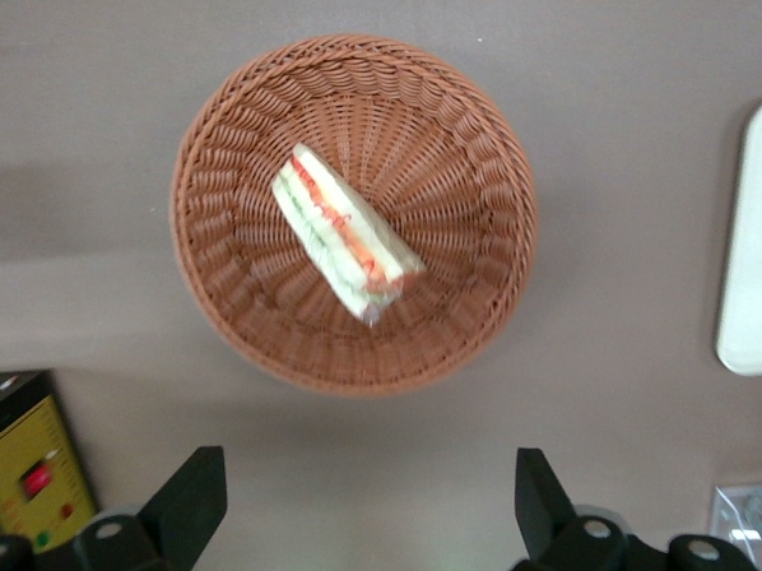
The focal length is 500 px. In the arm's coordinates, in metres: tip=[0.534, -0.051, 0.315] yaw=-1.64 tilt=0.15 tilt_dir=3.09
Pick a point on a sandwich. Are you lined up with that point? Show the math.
Sandwich: pixel (344, 232)
Where the gripper would land: (390, 289)
Error right in the image ~ -0.033 m
Error up in the image ~ 0.034 m
Image right, in the arm's axes = (cos(yaw), sin(yaw)) = (cos(-1.64), sin(-1.64)) = (-0.069, -0.998)
Image up, in the arm's axes = (-sin(yaw), cos(yaw)) = (0.998, -0.069)
Move = error right * image right + error up * image up = -0.033 * (-0.069, -0.998) + 0.034 * (0.998, -0.069) = (0.036, 0.031) m
Goal = tip + move = (0.534, -0.051) + (0.036, 0.031) = (0.570, -0.020) m
Length of the move = sqrt(0.036**2 + 0.031**2) = 0.048 m
Lined up (within 0.02 m)? 0.048 >= 0.02, so no
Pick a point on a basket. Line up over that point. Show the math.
Basket: pixel (215, 302)
Where the gripper would land: (390, 289)
Error right in the image ~ -0.153 m
Error up in the image ~ -0.035 m
Image right, in the arm's axes = (cos(yaw), sin(yaw)) = (cos(-1.64), sin(-1.64)) = (-0.069, -0.998)
Image up, in the arm's axes = (-sin(yaw), cos(yaw)) = (0.998, -0.069)
Move = error right * image right + error up * image up = -0.153 * (-0.069, -0.998) + (-0.035) * (0.998, -0.069) = (-0.024, 0.155) m
Goal = tip + move = (0.534, -0.051) + (-0.024, 0.155) = (0.510, 0.104) m
Length of the move = sqrt((-0.024)**2 + 0.155**2) = 0.157 m
Lined up before the move (within 0.02 m)? 0.157 >= 0.02, so no
